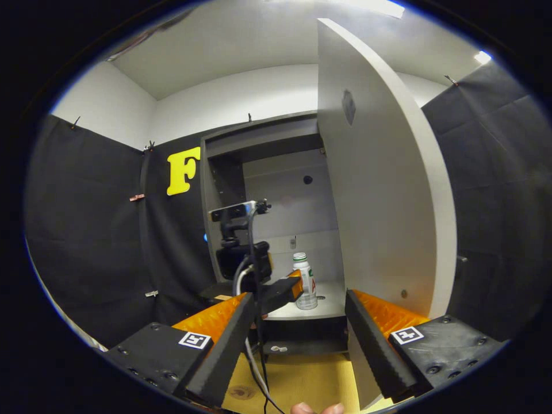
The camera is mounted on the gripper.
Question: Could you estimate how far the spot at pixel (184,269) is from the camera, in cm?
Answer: Maybe 102.3 centimetres.

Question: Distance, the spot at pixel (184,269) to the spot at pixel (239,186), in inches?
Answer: ~28.8 inches

